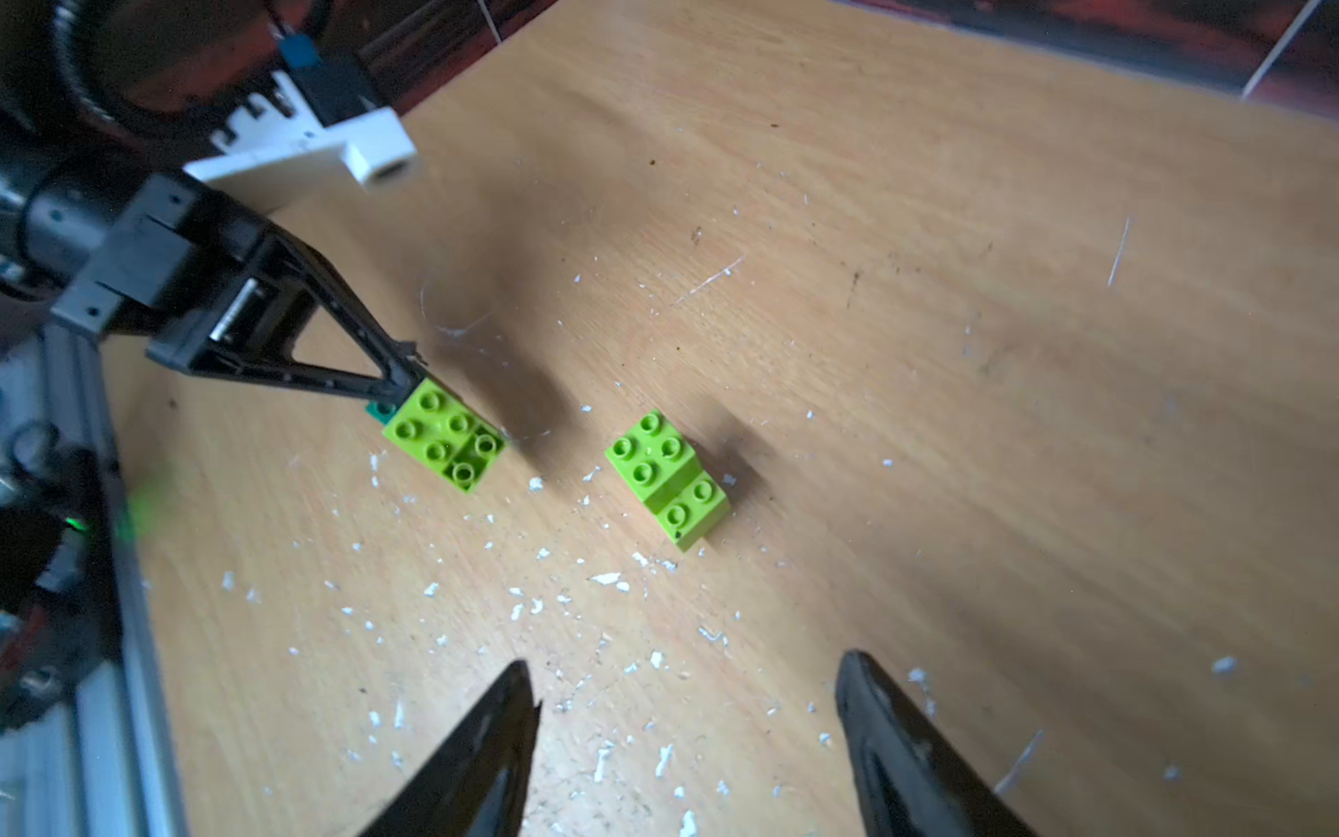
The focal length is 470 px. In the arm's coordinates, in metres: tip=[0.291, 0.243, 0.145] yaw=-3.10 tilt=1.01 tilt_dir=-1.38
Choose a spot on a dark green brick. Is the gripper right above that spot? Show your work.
Dark green brick: pixel (378, 412)
Spot straight below the gripper: (752, 696)
Error right in the picture ≈ -0.165 m
Error up in the picture ≈ 0.110 m
Picture right, in the arm's axes = (cos(yaw), sin(yaw)) = (cos(-3.10), sin(-3.10)) = (-0.999, -0.042)
Picture up, in the arm's axes = (-sin(yaw), cos(yaw)) = (0.042, -0.999)
Move = error right * picture right + error up * picture up = -0.165 * (-0.999, -0.042) + 0.110 * (0.042, -0.999) = (0.169, -0.103) m
Goal = tip + move = (0.291, 0.243) + (0.169, -0.103) = (0.460, 0.140) m
Length of the move = sqrt(0.169^2 + (-0.103)^2) = 0.198 m
Lined up (within 0.02 m)? 0.198 >= 0.02, so no
